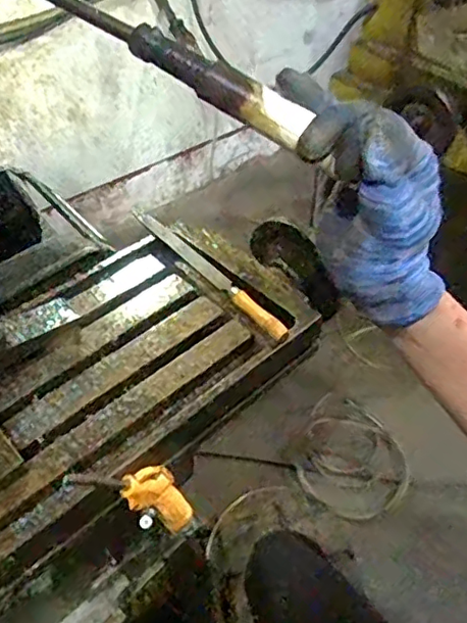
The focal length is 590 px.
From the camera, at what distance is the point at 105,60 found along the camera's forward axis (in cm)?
169.9

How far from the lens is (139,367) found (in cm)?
59.6

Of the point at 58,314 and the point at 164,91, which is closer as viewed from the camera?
the point at 58,314

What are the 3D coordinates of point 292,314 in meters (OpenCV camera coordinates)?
(0.063, 0.002, 0.651)

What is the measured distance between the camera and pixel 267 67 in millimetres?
2477

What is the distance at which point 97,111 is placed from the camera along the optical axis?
1.787 meters

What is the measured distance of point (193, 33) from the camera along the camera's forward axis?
5.745 ft

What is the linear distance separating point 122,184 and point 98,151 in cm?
18.5

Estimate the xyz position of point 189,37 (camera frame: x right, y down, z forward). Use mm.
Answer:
(-134, -830, 1744)

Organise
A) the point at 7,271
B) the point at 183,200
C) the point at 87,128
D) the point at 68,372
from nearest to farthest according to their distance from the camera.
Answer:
the point at 68,372
the point at 7,271
the point at 87,128
the point at 183,200

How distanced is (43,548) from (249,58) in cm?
215.3

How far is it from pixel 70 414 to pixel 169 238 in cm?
26.5

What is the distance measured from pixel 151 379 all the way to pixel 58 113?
1392 millimetres

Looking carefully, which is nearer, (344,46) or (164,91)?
(344,46)

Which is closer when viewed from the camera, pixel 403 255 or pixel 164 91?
pixel 403 255

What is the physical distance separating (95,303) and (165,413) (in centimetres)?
16.0

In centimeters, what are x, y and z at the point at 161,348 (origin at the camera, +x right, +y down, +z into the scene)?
(-7.4, 3.8, 61.3)

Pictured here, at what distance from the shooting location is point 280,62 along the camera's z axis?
7.892 ft

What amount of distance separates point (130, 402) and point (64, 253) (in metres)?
0.219

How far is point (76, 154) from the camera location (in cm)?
186.8

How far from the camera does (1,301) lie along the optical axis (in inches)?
25.20

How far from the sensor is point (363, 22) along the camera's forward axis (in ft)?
5.112

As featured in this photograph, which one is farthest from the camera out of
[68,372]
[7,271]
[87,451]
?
[7,271]
